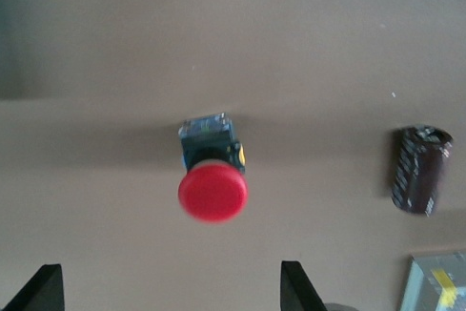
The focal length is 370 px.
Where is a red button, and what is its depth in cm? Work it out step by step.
Pixel: (212, 192)
Edge pixels: (178, 193), (247, 193)
Size in the image = 247 - 178 = 69 px
Actual size ≈ 3.8 cm
Distance = focal length * actual size / size in the image = 370 * 3.8 / 69 = 20.4 cm
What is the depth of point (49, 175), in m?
0.282
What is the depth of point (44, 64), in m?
0.243
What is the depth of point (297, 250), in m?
0.322
